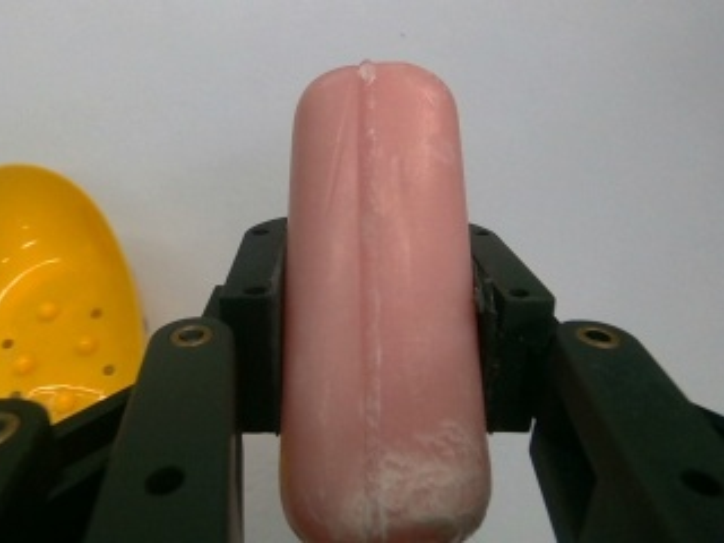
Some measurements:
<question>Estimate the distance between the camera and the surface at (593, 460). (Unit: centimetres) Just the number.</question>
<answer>6.2</answer>
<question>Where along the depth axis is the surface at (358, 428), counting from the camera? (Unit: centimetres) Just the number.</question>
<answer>7.3</answer>
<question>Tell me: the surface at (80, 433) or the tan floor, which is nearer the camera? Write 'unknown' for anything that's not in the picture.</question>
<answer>unknown</answer>
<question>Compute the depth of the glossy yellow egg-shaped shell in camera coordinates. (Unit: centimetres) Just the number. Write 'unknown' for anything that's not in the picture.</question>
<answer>17.4</answer>
